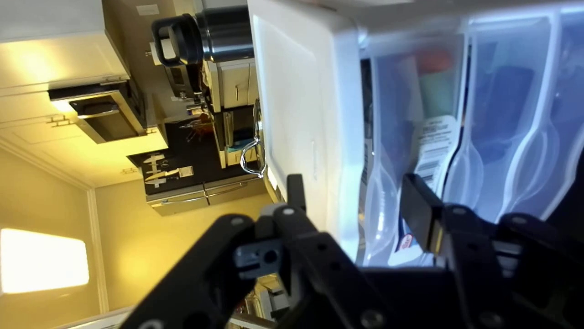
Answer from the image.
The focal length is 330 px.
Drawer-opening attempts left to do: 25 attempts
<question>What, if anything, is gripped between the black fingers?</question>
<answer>nothing</answer>
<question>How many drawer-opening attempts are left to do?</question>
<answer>25 attempts</answer>
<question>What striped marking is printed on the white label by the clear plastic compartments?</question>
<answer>a barcode</answer>
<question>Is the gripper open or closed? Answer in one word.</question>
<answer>Open</answer>
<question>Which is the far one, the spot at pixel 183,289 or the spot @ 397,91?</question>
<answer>spot @ 397,91</answer>
